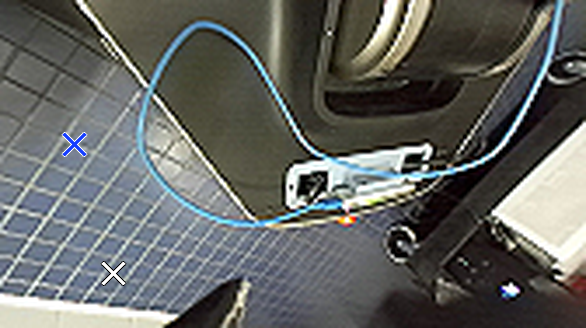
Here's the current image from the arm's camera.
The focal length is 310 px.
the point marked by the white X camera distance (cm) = 62.0
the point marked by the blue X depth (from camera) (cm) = 48.1
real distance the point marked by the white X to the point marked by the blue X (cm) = 28.3
